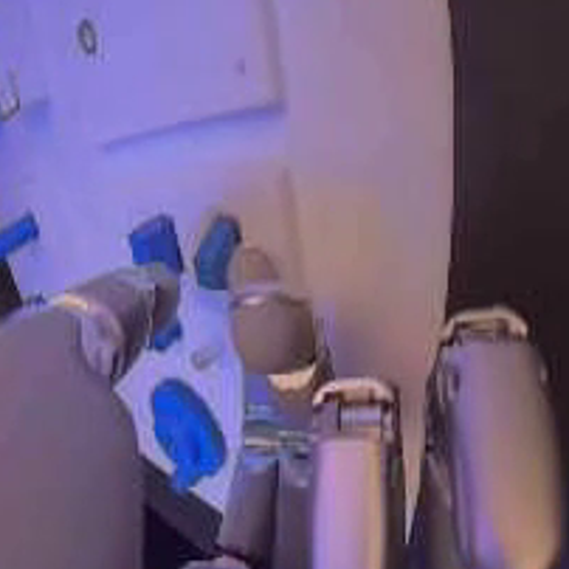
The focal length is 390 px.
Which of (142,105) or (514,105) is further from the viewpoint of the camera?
(142,105)

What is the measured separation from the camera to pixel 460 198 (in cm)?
10.7

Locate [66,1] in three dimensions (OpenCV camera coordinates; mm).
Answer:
(-94, -110, 142)

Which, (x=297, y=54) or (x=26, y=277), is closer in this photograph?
(x=297, y=54)

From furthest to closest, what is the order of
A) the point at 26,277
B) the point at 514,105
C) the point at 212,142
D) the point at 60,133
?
1. the point at 26,277
2. the point at 60,133
3. the point at 212,142
4. the point at 514,105

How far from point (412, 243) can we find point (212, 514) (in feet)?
0.955

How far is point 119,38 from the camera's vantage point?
137 mm

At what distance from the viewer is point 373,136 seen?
11.3 centimetres

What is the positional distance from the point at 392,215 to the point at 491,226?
3.0 centimetres

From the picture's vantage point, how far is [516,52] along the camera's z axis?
0.085 m

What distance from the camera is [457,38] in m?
0.091

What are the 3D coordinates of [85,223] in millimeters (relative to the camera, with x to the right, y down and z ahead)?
(-118, -32, 210)

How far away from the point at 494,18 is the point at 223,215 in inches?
4.20

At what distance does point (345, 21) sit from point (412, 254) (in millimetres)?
59

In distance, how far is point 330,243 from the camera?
134mm

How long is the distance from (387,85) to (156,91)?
86 millimetres

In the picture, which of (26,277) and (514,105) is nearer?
(514,105)

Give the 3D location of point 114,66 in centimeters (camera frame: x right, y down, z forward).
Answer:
(-6.9, -7.7, 14.4)

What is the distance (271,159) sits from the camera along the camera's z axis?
0.131m

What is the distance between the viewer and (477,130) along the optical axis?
9.8 cm

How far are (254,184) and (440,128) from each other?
65mm

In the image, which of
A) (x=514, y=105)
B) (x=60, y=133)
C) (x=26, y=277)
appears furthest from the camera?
(x=26, y=277)

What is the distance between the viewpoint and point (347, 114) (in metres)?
0.113
